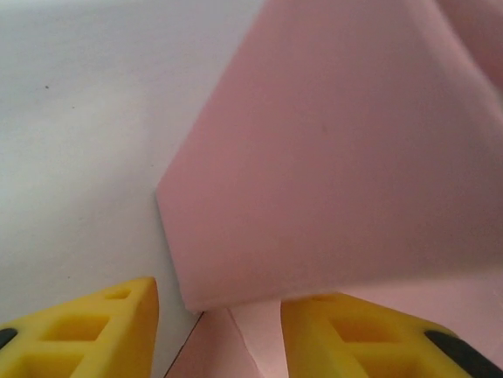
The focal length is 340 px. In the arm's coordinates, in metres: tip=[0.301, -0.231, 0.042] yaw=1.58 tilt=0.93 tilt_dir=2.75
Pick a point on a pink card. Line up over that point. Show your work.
Pink card: at (339, 163)
Going straight down, the gripper lands at: (227, 295)
Gap right in the image ≈ -0.008 m (as if seen from straight overhead; perspective puts the point's pixel right of the landing spot)
Gap up in the image ≈ 0.018 m
Image right, in the arm's axes = (cos(yaw), sin(yaw)) = (cos(1.58), sin(1.58)) = (-0.009, 1.000)
Image up, in the arm's axes = (-sin(yaw), cos(yaw)) = (-1.000, -0.009)
Move = gap right × image right + gap up × image up = -0.008 × (-0.009, 1.000) + 0.018 × (-1.000, -0.009) = (-0.018, -0.008) m
Target = tip + move = (0.301, -0.231) + (-0.018, -0.008) = (0.283, -0.239) m
Length of the move = √((-0.018)² + (-0.008)²) = 0.01970 m
Already lined up (within 0.02 m)? 0.01970 < 0.02, so yes
